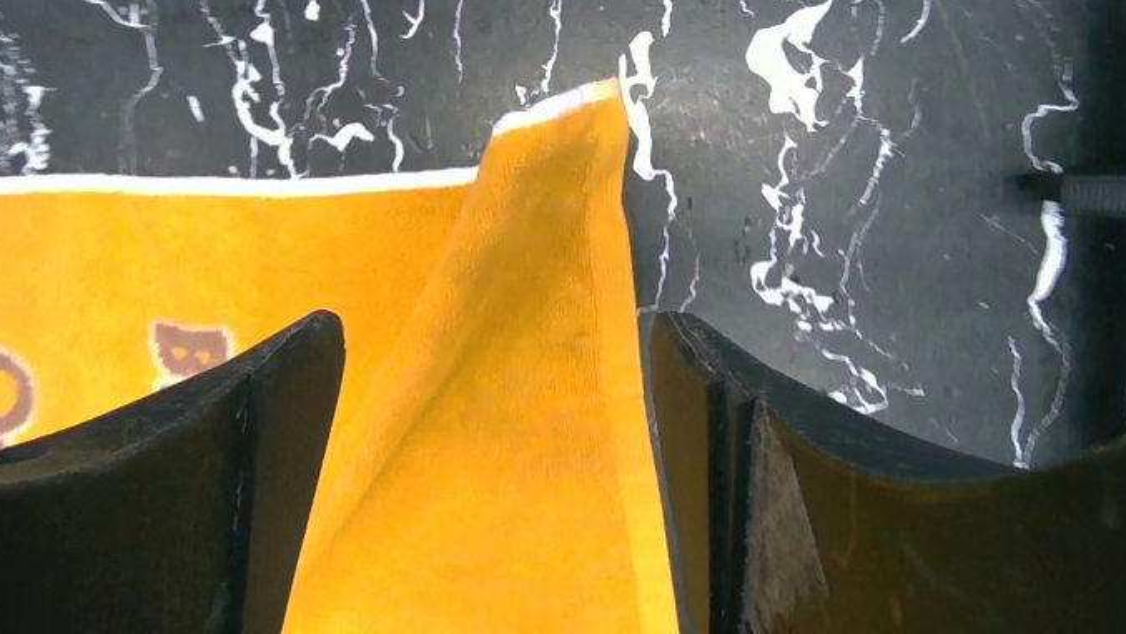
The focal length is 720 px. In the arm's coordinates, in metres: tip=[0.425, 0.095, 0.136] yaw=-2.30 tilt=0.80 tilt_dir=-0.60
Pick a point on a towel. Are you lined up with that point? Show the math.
Towel: pixel (42, 293)
Where the gripper would land, going straight down: (548, 261)
Gap right in the image ≈ -0.204 m
Gap up in the image ≈ -0.015 m
Image right, in the arm's axes = (cos(yaw), sin(yaw)) = (cos(-2.30), sin(-2.30)) = (-0.666, -0.746)
Image up, in the arm's axes = (-sin(yaw), cos(yaw)) = (0.746, -0.666)
Move = gap right * image right + gap up * image up = -0.204 * (-0.666, -0.746) + (-0.015) * (0.746, -0.666) = (0.125, 0.162) m
Target = tip + move = (0.425, 0.095) + (0.125, 0.162) = (0.550, 0.257) m
Length of the move = sqrt(0.125^2 + 0.162^2) = 0.205 m
Lined up (within 0.02 m)? 0.205 >= 0.02, so no
